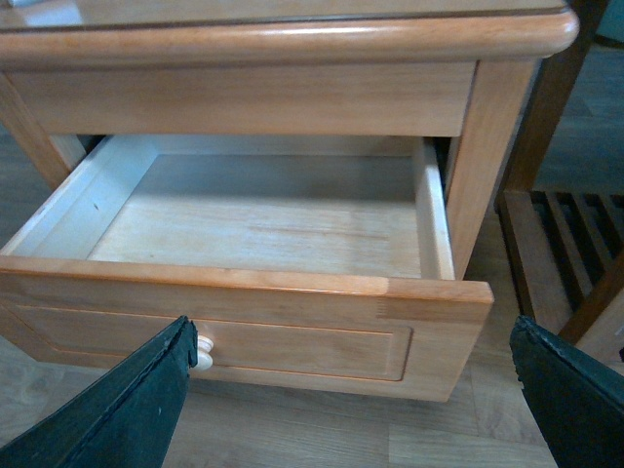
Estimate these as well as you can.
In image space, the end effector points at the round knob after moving down.
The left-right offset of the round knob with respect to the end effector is 8.5 cm to the left.
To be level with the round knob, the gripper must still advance 12.6 cm.
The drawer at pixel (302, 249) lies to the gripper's left.
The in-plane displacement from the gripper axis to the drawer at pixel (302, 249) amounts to 1.9 cm to the left and 13.5 cm down.
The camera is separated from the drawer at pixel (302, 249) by 39.0 cm.
